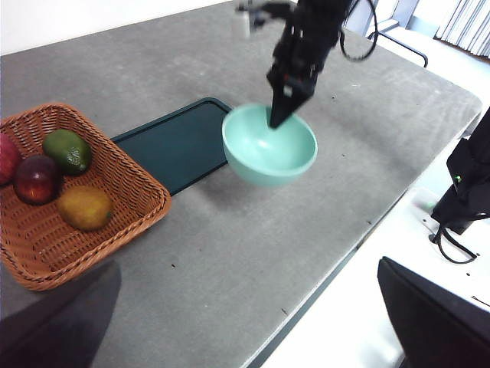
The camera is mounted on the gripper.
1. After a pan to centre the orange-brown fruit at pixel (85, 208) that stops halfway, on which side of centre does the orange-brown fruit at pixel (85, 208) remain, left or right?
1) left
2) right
1
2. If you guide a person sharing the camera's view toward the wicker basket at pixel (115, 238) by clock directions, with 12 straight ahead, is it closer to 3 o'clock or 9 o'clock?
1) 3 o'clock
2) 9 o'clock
2
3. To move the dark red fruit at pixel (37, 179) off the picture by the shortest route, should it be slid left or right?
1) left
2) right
1
